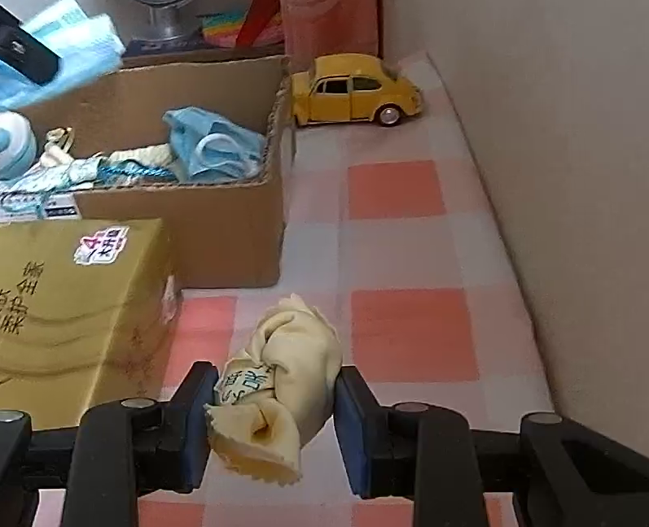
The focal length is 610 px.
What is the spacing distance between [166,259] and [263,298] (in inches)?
2.19

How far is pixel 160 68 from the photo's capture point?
1.168 ft

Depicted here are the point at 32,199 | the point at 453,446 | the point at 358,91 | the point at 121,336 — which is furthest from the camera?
the point at 358,91

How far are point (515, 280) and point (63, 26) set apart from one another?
0.873ft

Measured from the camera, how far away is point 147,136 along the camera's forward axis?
0.381 meters

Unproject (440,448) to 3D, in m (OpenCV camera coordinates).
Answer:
(0.017, 0.027, 0.084)

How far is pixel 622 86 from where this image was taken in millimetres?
179

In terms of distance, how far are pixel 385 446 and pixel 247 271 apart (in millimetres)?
202

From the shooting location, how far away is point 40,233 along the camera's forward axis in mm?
247

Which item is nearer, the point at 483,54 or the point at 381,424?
the point at 381,424

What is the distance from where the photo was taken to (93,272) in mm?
226

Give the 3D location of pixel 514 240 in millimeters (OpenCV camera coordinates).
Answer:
(101, -12, 312)

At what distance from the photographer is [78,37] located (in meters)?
0.276

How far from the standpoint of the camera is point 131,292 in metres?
0.221

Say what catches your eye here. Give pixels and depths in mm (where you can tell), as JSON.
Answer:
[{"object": "gold tissue pack", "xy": [45, 333], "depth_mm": 202}, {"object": "wadded yellow cloth", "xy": [281, 373], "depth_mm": 133}, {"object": "crumpled blue face mask", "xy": [69, 40]}, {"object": "cardboard box", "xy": [102, 243], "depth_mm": 240}, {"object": "yellow toy car", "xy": [354, 89], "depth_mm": 406}]

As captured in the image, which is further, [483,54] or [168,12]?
[168,12]

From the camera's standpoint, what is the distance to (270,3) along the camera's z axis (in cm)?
113.5

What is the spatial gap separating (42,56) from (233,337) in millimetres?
155
